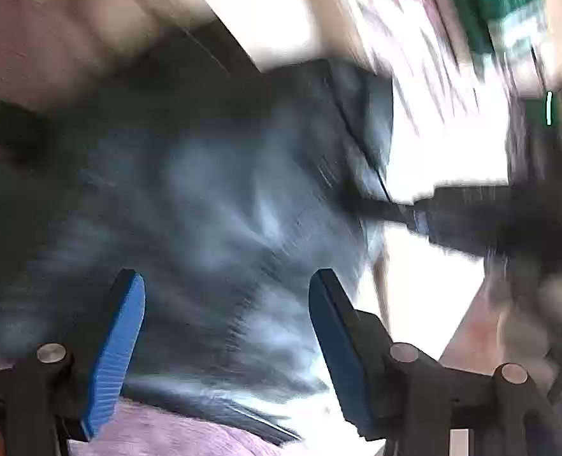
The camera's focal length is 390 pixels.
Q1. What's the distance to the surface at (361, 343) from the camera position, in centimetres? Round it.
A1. approx. 9 centimetres

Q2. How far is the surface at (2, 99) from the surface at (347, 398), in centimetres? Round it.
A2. approx. 22 centimetres

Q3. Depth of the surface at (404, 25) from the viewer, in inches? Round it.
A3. approx. 16 inches

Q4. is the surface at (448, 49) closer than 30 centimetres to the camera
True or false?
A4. false

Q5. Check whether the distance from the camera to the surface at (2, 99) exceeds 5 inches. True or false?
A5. true

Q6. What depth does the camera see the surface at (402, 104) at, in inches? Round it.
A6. approx. 16 inches

